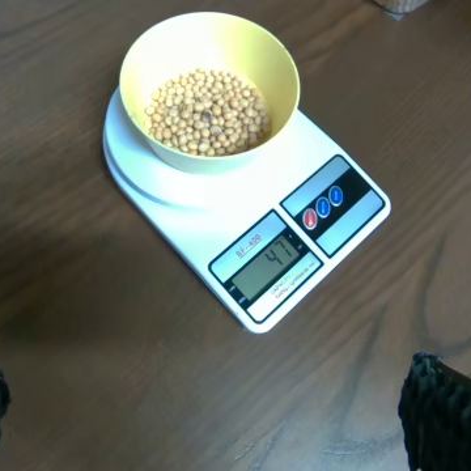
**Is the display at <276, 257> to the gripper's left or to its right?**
right

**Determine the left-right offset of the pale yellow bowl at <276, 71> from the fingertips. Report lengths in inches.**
right: 1.9

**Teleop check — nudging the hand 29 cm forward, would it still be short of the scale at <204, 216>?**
nope

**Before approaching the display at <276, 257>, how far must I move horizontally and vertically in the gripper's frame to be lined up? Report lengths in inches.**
right: 2.0 / down: 3.0

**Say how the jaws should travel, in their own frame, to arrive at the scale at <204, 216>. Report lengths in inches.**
left: 0.1 / down: 2.0 / forward: 8.4

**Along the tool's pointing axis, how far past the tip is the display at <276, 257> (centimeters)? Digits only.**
19.8

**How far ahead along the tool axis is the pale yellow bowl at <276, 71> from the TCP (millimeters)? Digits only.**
251

